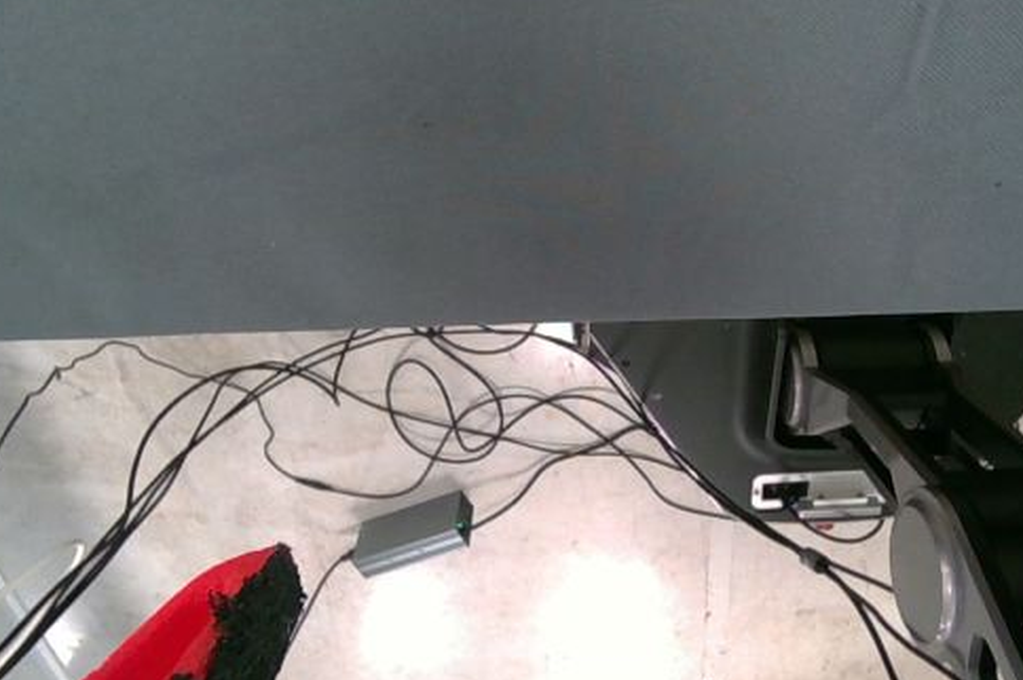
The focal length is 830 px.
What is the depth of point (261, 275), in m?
0.24
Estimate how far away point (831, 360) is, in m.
0.88
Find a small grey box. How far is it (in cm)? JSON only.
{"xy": [417, 533], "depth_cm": 142.4}
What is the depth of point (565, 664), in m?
1.77
